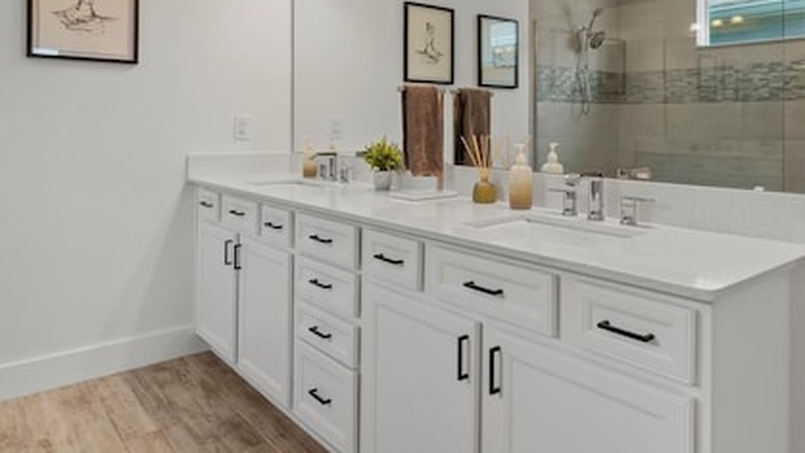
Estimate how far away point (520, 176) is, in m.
2.05
